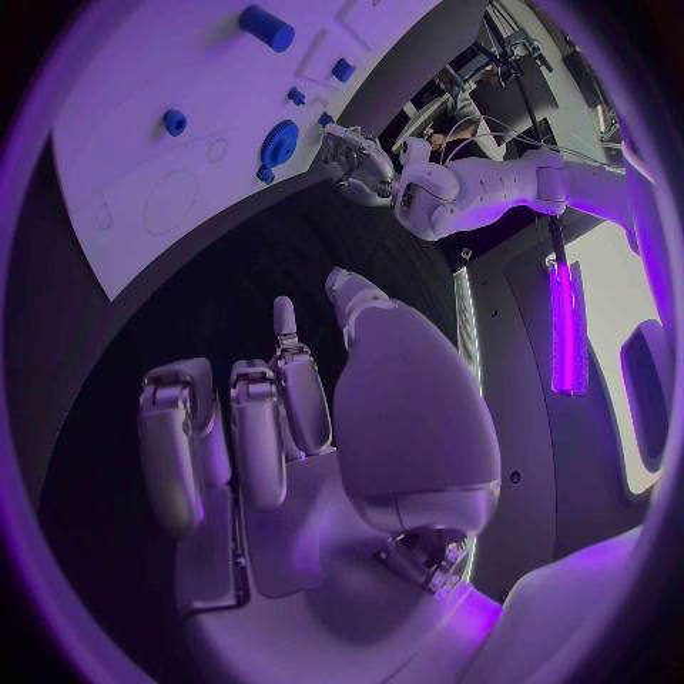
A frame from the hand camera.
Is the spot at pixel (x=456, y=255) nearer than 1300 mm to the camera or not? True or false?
False.
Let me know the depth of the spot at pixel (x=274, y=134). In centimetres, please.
Estimated at 17 cm.
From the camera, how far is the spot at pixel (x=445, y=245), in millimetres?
It's about 2373 mm away.
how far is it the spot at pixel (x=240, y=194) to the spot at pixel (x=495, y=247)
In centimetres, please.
I'd say 305 cm.
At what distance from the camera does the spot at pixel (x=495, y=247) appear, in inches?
Looks like 78 in.
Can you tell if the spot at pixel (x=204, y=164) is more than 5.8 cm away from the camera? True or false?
True.
